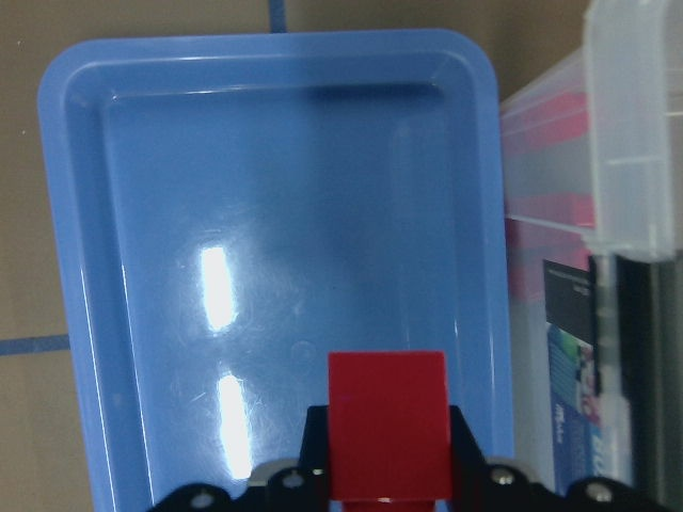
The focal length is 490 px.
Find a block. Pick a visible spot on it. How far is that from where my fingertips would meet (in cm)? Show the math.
Where the fingertips would meet: pixel (382, 435), depth ≈ 16.0 cm
Block: pixel (386, 421), depth ≈ 13.7 cm
Forward = object depth − fingertip depth = 13.7 − 16.0 = -2.3 cm
Right of the fingertips ≈ -0.1 cm
Down from the fingertips ≈ -1.2 cm
Straight-line distance = √(forward² + right² + down²) = √((-2.3)² + (-0.1)² + (-1.2)²) = 2.6 cm
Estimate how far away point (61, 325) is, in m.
0.307
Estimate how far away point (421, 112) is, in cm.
32.4
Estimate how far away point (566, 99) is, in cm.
22.3
